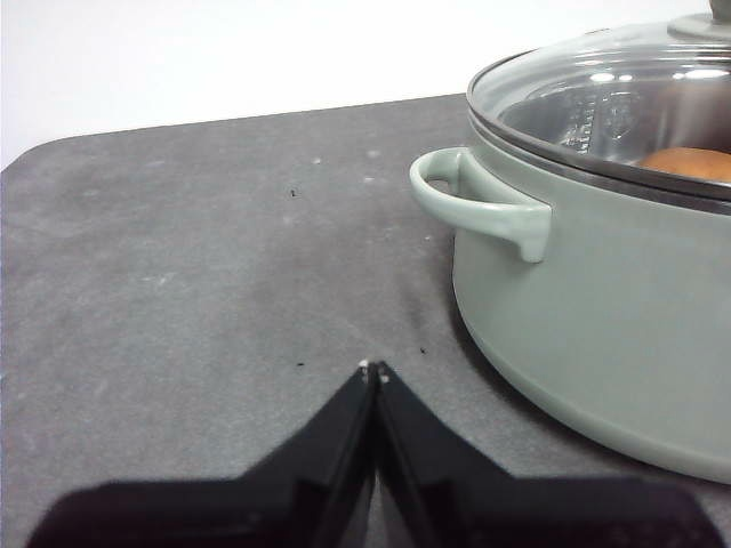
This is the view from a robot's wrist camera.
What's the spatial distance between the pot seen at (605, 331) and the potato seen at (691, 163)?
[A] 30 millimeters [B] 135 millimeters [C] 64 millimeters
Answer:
B
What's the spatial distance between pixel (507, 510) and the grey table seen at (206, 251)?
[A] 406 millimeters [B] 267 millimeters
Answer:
A
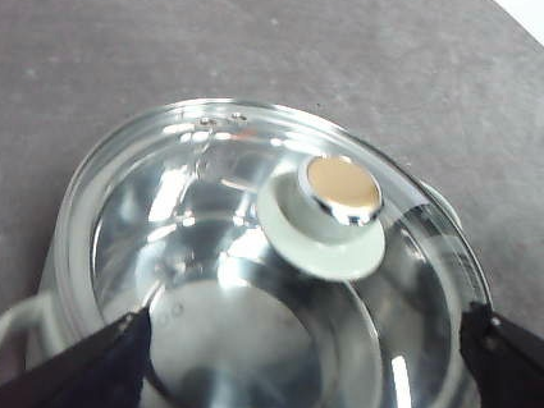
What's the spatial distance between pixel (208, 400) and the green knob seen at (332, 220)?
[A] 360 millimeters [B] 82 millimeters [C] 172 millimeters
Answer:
C
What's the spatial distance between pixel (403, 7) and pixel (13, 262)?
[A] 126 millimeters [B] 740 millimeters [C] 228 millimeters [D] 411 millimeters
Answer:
B
